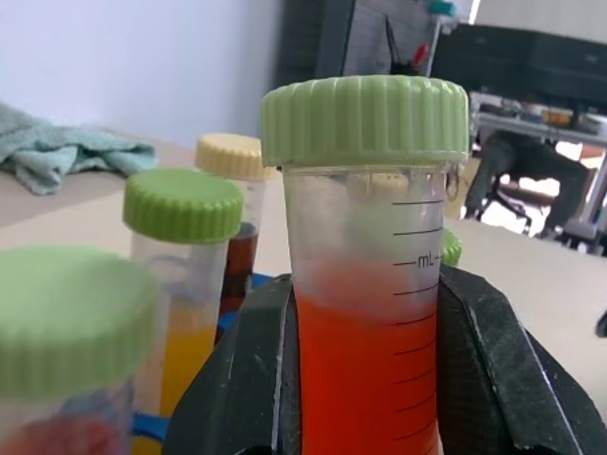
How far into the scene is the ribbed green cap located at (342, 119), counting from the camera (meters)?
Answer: Approximately 0.07 m
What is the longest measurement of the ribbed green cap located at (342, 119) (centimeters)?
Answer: Approximately 3 cm
